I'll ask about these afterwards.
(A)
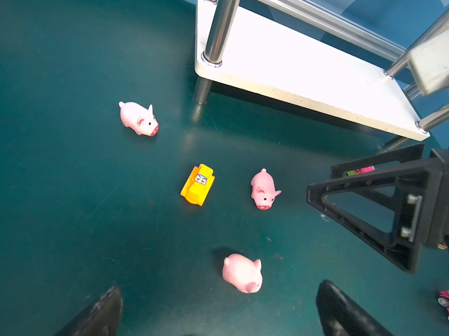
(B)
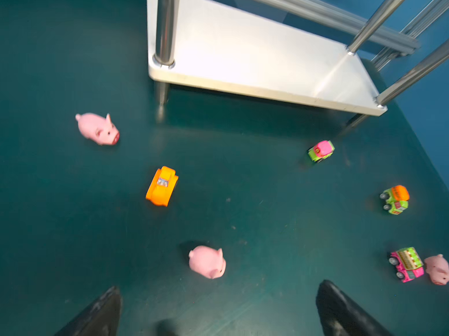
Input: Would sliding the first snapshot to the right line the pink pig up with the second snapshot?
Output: No.
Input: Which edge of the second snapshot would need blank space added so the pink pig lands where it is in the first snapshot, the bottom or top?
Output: Top.
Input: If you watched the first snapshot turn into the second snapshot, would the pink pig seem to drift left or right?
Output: Left.
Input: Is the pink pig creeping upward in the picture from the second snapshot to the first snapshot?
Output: No.
